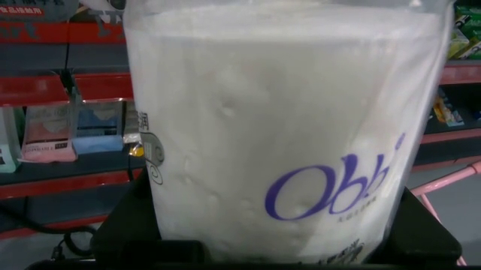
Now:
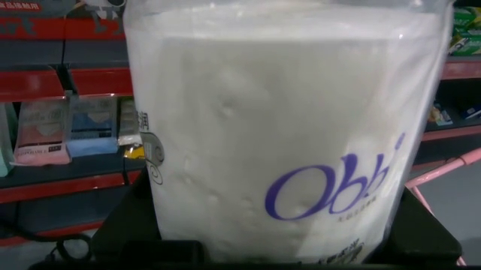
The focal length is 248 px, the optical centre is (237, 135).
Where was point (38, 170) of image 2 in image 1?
[45, 167]
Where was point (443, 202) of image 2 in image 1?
[450, 203]
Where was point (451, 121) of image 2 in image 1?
[462, 121]
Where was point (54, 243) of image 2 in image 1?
[62, 235]
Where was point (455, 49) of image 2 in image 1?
[471, 53]
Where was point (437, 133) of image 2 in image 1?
[447, 134]
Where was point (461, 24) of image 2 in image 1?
[479, 25]
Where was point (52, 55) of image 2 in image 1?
[55, 59]
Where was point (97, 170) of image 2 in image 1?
[102, 167]
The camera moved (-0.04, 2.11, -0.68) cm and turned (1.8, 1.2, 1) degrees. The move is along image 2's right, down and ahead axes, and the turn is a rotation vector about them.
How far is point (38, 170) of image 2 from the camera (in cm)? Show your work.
Match in image 1: (45, 167)
Lens distortion: small
Without the rotation = (45, 167) rotated by (-1.8, -1.2, -1) degrees = (36, 179)
Shift in y = 179 − 170 = 9 px, too small to triangulate
Depth by eye ≈ 62.8 cm
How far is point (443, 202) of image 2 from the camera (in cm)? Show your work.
Match in image 1: (450, 203)
Lens distortion: small
Without the rotation = (450, 203) rotated by (-1.8, -1.2, -1) degrees = (444, 207)
Shift in y = 207 − 202 = 5 px, too small to triangulate
Depth by eye ≈ 143.9 cm
